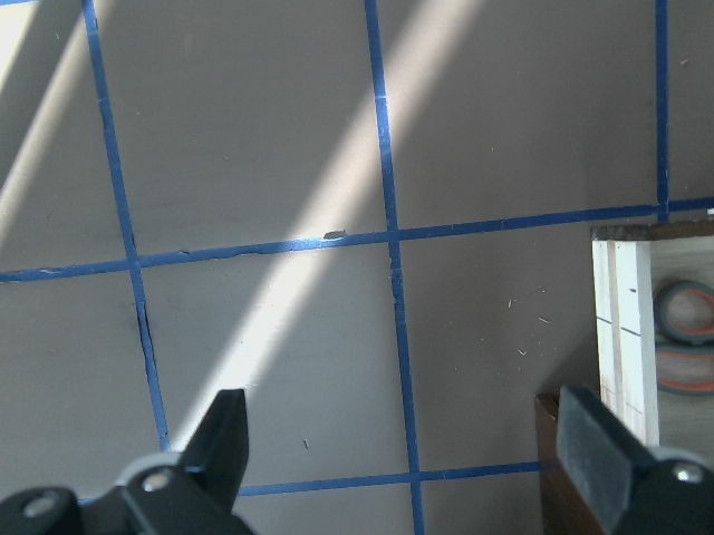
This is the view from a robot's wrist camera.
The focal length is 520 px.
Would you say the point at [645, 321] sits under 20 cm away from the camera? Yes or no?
no

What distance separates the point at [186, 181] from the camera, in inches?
Roughly 18.1 in from the viewpoint.

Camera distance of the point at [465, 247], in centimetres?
The point at [465, 247] sits about 46.4 cm away.

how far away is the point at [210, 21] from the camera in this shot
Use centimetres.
The point at [210, 21] sits about 43.8 cm away.

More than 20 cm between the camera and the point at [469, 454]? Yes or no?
yes

